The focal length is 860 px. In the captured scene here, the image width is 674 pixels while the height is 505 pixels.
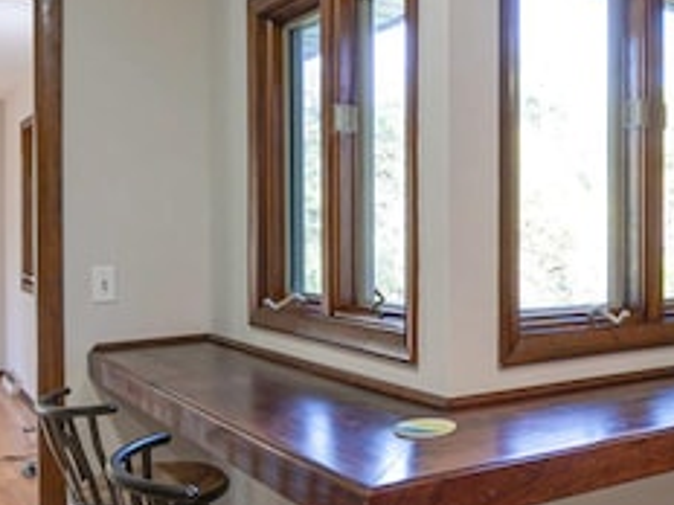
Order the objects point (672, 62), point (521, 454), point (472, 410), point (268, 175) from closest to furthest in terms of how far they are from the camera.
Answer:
point (521, 454) < point (472, 410) < point (672, 62) < point (268, 175)

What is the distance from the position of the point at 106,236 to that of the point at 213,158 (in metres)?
0.44

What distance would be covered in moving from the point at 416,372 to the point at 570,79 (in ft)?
2.77

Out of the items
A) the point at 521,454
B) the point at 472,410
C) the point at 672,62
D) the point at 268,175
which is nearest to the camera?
the point at 521,454

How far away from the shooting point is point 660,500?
2.03 meters

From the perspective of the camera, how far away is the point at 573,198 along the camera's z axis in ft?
6.90

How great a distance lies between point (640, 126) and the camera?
2102mm

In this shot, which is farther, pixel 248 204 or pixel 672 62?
pixel 248 204

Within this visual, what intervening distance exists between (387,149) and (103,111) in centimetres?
114

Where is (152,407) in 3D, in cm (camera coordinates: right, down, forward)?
(-44, 39, 232)

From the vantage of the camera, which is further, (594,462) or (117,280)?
(117,280)

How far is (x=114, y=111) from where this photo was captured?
3033 mm

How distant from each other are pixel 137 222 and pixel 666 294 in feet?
5.83

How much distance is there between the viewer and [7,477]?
5.04 m

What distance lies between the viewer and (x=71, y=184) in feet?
9.76

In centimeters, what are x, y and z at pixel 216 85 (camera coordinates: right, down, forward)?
(-39, -58, 314)

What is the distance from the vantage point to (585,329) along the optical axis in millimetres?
1997

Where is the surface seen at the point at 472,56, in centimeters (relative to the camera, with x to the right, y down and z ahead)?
(30, -42, 181)

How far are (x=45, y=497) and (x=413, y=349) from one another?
160 cm

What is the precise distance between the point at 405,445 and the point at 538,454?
0.25 m

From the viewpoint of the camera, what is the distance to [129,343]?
10.1 ft

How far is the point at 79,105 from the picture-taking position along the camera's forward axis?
2.98 metres

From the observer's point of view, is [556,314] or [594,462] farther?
[556,314]
